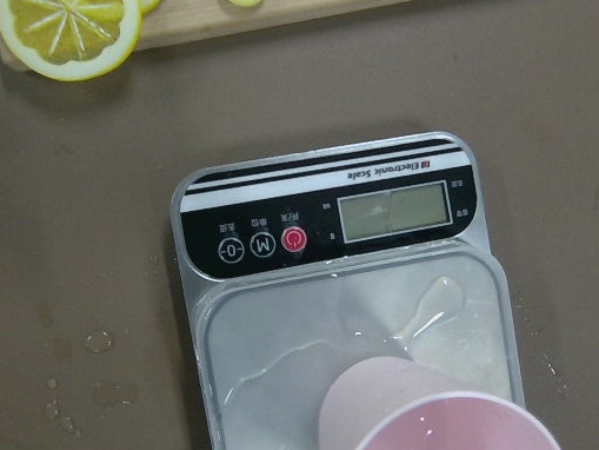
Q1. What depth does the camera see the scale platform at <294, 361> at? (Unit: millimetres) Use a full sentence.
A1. The camera sees the scale platform at <294, 361> at a depth of 239 millimeters.

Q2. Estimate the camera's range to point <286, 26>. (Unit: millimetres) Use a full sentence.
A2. The range from the camera to point <286, 26> is 270 millimeters.

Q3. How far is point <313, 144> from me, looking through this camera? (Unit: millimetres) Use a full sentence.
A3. Along the camera's viewing axis, point <313, 144> is 274 millimeters out.

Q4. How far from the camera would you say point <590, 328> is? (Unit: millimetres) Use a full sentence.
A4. The camera sees point <590, 328> at a depth of 297 millimeters.

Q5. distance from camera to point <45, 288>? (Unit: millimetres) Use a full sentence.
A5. From the lens, point <45, 288> is about 260 millimeters away.

